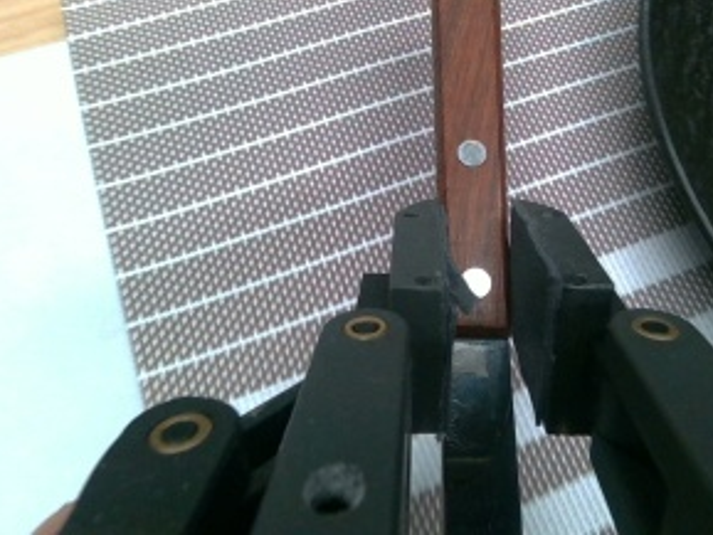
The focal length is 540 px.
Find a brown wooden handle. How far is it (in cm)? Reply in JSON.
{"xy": [467, 16], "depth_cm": 11.4}
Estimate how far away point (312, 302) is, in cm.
13.2
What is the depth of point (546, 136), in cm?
15.0
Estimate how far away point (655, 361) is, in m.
0.065
